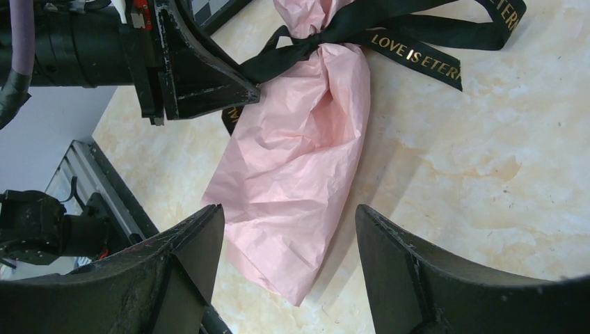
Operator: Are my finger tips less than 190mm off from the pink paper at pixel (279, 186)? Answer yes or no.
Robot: Yes
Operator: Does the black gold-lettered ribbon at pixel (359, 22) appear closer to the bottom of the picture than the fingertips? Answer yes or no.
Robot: No
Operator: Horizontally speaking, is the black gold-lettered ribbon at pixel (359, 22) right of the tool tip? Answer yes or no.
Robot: Yes
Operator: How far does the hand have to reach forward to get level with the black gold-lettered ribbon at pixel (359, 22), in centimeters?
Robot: 18.0cm
